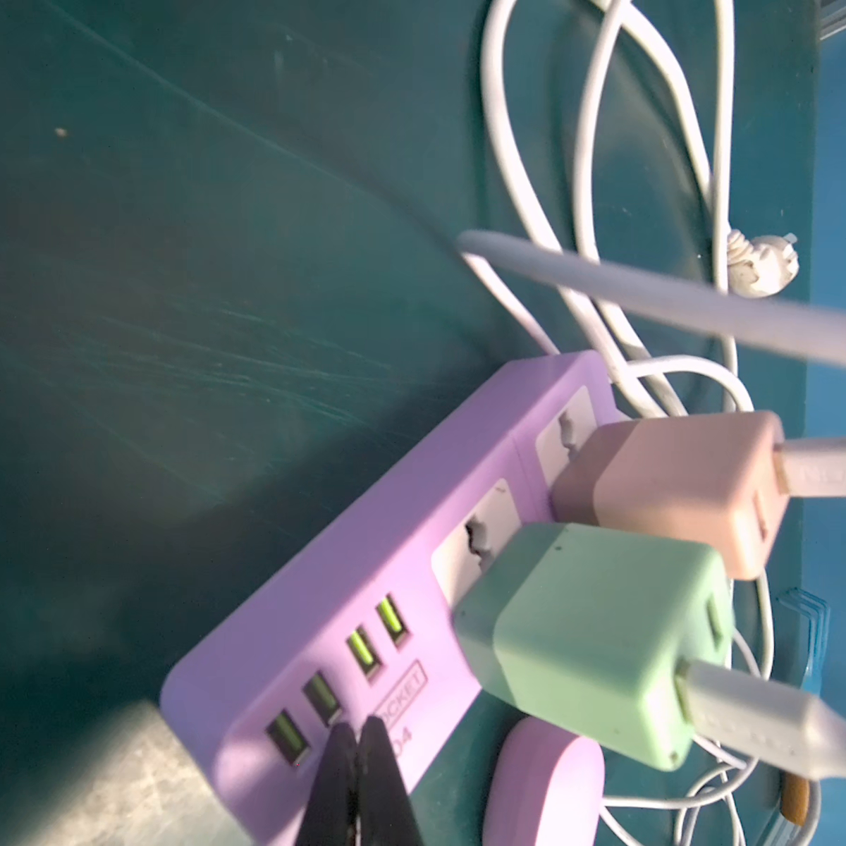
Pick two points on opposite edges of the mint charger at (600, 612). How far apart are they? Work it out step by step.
Actual size ≈ 4.5 cm
Edge pixels: (553, 723), (635, 534)
Size in pixels = √((635 - 553)² + (723 - 534)²) = 206 px
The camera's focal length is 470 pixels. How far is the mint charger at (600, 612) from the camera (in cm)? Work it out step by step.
Depth = focal length · actual size / size in pixels = 470 · 4.5 / 206 = 10.3 cm
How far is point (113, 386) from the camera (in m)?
0.097
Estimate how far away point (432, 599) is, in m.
0.114
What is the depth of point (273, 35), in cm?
11.4
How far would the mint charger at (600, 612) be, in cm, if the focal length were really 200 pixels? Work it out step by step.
Depth = focal length · actual size / size in pixels = 200 · 4.5 / 206 = 4.4 cm
